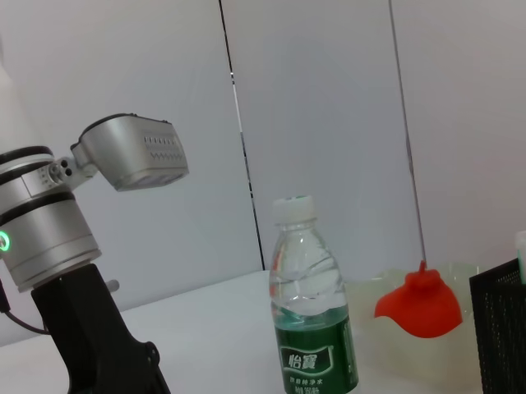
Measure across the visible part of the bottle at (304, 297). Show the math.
Real span ≈ 5.9 cm
Opposite edges: (271, 303), (344, 291)
Span in pixels = √((344 - 271)² + (303 - 291)²) = 74 px
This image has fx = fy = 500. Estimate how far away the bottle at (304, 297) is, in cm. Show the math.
Depth = focal length × real span / span in pixels = 500 × 5.9 / 74 = 39.9 cm
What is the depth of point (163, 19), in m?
0.897
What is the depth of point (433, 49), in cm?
59.8
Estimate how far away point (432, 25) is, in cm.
59.4
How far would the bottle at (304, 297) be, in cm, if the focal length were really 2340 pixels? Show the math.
Depth = focal length × real span / span in pixels = 2340 × 5.9 / 74 = 186.6 cm
